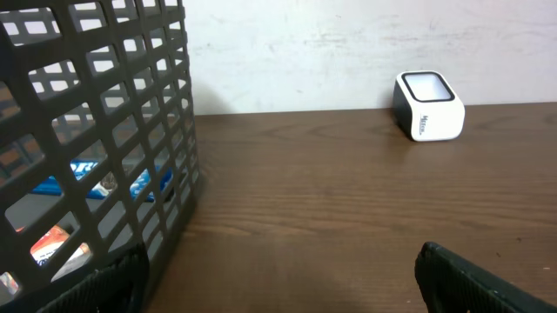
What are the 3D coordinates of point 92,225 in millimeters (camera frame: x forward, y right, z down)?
(162, -109, 40)

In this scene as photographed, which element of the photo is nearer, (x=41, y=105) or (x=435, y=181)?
(x=41, y=105)

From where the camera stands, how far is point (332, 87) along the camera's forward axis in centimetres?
58.2

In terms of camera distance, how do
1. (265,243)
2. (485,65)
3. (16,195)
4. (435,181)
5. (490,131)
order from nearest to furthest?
(16,195) → (265,243) → (435,181) → (490,131) → (485,65)

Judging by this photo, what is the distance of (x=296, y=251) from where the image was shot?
0.297 meters

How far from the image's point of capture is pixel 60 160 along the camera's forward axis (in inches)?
5.39

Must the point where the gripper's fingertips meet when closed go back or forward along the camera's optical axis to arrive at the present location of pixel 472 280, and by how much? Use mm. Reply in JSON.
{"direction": "back", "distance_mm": 27}

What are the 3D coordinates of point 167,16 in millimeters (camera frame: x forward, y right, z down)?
(238, -96, -119)

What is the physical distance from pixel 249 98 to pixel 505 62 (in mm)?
513

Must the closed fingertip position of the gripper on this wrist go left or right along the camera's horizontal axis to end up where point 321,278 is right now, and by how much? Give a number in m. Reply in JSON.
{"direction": "right", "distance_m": 0.040}

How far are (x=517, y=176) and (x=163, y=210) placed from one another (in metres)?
0.453

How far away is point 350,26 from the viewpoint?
523 mm

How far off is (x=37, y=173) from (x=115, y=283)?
0.081 m

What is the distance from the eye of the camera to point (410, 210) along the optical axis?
1.115 feet

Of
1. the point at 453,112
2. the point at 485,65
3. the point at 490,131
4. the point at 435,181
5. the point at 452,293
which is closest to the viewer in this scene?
the point at 452,293

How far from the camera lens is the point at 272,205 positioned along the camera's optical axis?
359 millimetres

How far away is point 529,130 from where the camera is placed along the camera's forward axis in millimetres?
489

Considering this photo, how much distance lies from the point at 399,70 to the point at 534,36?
247 mm

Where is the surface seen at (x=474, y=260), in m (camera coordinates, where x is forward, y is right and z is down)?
(0.277, 0.192, 0.103)

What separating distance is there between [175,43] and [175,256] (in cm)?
21.4

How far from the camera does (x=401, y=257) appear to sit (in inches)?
11.20

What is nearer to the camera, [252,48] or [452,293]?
[452,293]

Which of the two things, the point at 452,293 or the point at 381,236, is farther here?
the point at 381,236

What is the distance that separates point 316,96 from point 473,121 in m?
0.302

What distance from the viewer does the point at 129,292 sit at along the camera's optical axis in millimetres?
89

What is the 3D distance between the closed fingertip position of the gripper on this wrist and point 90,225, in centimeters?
12.7

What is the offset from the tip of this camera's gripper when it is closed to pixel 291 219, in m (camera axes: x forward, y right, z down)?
(0.242, 0.013, 0.041)
